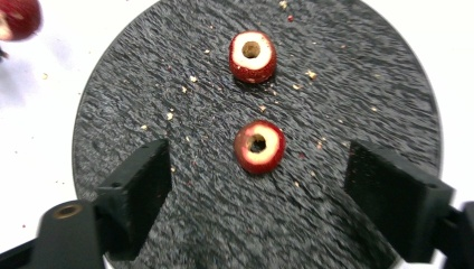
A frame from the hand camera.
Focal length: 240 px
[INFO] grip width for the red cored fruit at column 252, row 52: 0.03m.
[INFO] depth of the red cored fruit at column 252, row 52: 0.15m.
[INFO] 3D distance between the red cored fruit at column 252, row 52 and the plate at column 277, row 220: 0.10m.
